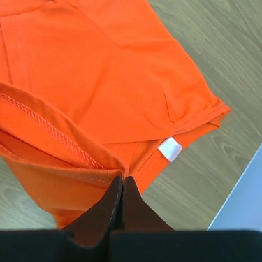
**Question:** How wide should I open the fingers to get around the white tag at (171,149)?
**Answer:** about 2.6 centimeters

